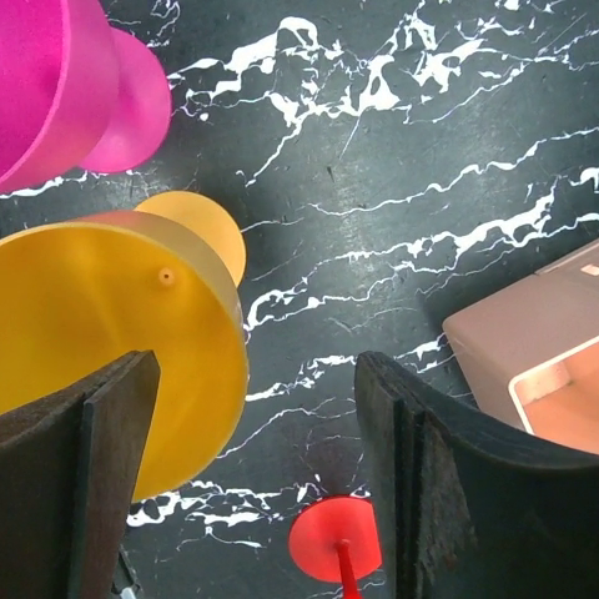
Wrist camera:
<question>Determine if the end effector, advanced 0.02 meters along its pointing direction, would still be short of the peach slotted organizer located at <577, 338>.
A: No
B: Yes</question>
<answer>B</answer>
<question>Say whether the arm needs to shift left or right to align with the peach slotted organizer located at <577, 338>.
A: left
B: right</question>
<answer>B</answer>
